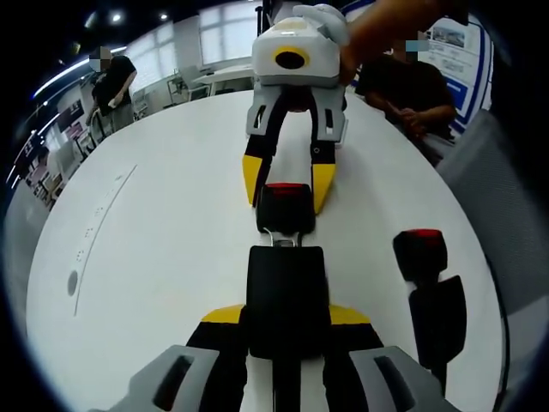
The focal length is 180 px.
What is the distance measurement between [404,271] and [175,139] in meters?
0.428

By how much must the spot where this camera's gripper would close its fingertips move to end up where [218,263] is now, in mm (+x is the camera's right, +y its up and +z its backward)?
(-58, 21, -30)

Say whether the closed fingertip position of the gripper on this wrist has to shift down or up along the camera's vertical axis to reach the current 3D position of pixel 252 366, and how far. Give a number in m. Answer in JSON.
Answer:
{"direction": "down", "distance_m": 0.045}

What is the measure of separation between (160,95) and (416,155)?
4927 millimetres

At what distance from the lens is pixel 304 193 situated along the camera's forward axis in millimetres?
156

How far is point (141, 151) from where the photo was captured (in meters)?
0.294

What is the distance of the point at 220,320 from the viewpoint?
0.268ft

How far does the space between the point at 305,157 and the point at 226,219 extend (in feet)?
0.448

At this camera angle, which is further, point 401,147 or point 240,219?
point 401,147

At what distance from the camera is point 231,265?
14.5 centimetres

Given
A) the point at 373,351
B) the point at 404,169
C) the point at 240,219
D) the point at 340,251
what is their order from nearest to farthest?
1. the point at 373,351
2. the point at 340,251
3. the point at 240,219
4. the point at 404,169

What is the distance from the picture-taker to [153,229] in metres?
0.167

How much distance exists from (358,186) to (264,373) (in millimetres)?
210

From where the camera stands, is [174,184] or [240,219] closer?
[240,219]

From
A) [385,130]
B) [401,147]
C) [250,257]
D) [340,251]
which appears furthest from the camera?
[385,130]

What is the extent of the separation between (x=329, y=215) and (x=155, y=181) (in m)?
0.247

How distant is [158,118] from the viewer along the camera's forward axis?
44.9 cm

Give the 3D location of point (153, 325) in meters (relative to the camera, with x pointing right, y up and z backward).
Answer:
(-0.112, -0.091, -0.107)

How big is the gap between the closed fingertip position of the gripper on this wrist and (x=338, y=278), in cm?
4.8

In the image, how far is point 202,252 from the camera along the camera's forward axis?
0.498 feet

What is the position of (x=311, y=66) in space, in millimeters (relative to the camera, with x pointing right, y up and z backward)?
(24, 128, -109)

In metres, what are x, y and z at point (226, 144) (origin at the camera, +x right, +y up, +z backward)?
(-0.091, 0.122, -0.265)

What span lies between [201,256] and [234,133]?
233mm

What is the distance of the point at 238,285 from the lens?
0.134m

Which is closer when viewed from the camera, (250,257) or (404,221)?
(250,257)

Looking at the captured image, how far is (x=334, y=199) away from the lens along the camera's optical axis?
0.187m

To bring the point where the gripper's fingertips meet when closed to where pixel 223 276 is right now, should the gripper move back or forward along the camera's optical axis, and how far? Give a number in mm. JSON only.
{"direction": "forward", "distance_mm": 23}
